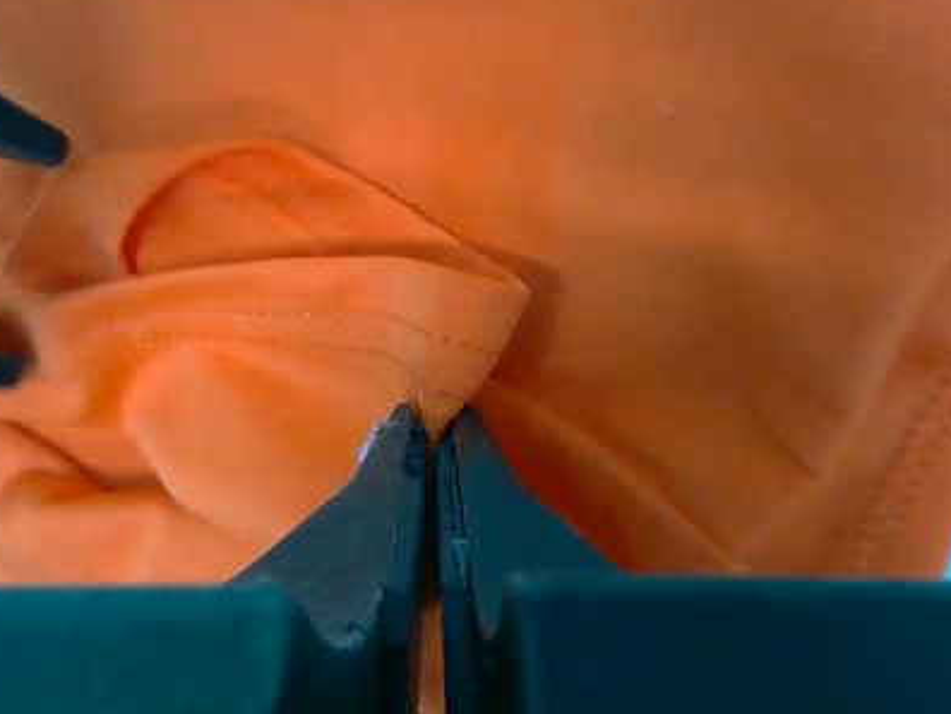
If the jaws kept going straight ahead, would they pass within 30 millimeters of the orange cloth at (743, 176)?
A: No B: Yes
A: No
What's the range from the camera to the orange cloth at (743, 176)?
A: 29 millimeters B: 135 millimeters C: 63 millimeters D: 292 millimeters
B: 135 millimeters
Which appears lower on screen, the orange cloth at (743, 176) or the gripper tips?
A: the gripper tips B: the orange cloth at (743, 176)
A: the gripper tips
